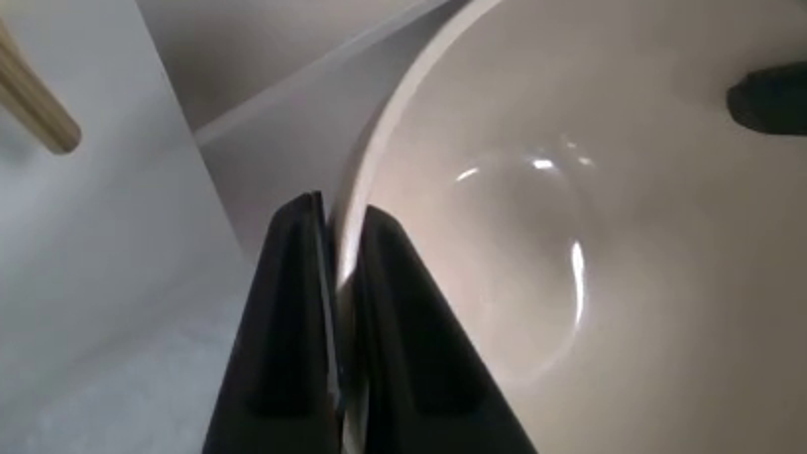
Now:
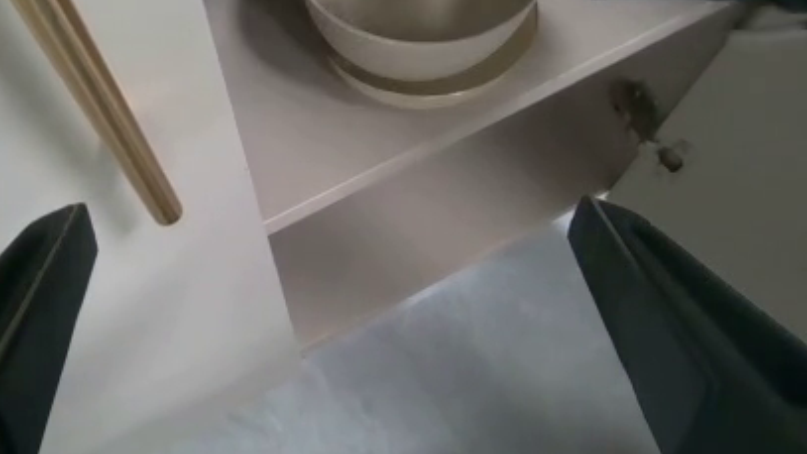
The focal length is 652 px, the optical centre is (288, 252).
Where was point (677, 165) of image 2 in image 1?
hidden
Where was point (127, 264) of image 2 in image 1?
[30, 195]
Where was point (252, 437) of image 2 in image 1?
[206, 349]
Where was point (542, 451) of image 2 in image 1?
hidden
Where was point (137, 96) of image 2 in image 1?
out of view
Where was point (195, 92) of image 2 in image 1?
out of view
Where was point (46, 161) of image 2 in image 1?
out of view
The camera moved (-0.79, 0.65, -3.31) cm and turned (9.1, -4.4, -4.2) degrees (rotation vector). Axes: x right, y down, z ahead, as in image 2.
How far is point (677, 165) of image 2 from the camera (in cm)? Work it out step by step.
Match in image 1: hidden, so can't triangulate
Depth ~ 61.6 cm
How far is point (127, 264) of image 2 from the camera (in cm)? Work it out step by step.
Match in image 1: (30, 195)
Lens distortion: small
Corrected for the turn = (30, 195) rotated by (-9.1, 4.4, 4.2) degrees = (88, 282)
Disparity in x = 88 - 127 = -39 px
Pixels from centre = 88 - 288 = -200 px
Depth = (focal length * move right - pixels from centre * move ahead) / disparity = (652 * (-0.79) - (-200) * (-3.31)) / (-39) = (-515.08 - 662) / (-39) = -1177.08 / (-39) = 30.2 cm
